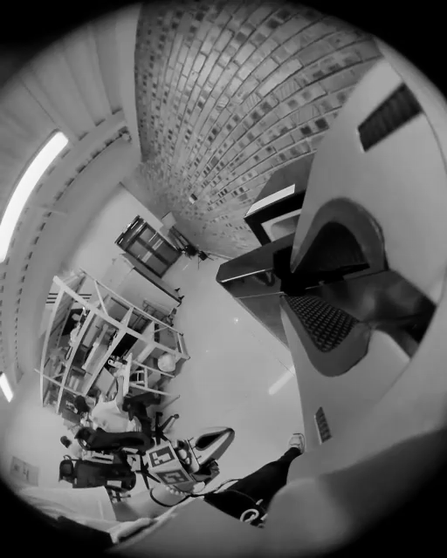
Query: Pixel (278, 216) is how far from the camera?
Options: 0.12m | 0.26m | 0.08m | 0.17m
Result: 0.17m
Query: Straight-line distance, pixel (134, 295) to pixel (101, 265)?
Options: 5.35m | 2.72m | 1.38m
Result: 2.72m
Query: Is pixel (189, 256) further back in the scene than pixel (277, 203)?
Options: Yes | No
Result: Yes
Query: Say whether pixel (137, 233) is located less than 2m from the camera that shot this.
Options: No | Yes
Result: No
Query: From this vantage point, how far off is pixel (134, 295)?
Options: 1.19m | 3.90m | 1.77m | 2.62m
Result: 2.62m
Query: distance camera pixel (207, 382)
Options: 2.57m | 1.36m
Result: 1.36m
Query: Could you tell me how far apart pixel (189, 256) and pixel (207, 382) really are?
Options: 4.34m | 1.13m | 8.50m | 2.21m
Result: 4.34m
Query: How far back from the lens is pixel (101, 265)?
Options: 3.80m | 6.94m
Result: 3.80m
